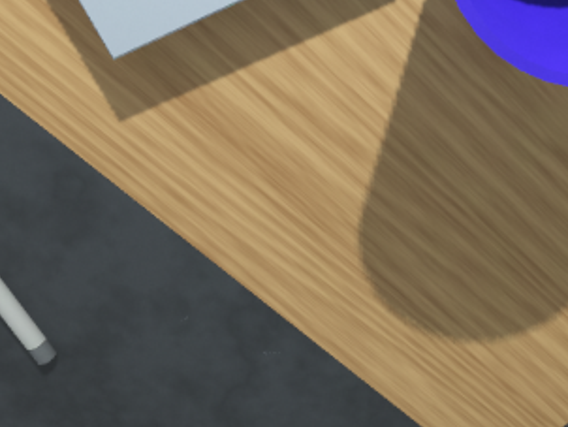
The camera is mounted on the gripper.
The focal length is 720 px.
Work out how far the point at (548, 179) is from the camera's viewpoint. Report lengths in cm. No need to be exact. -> 29 cm.
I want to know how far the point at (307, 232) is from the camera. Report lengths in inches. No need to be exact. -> 13 in.
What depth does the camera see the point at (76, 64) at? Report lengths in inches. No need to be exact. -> 12 in.
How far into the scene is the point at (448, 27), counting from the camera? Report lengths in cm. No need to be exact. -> 28 cm.
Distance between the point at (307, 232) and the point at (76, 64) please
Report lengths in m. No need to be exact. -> 0.12 m.
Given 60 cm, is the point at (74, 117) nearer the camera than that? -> Yes.
